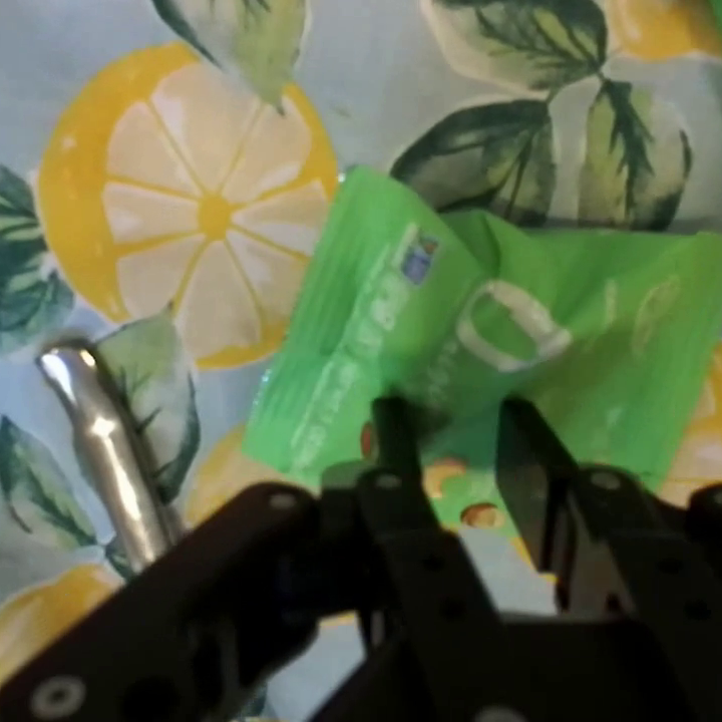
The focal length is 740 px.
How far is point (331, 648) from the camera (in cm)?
21.3
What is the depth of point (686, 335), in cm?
15.4
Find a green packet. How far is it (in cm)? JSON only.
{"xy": [462, 312], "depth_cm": 15.1}
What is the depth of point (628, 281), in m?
0.150
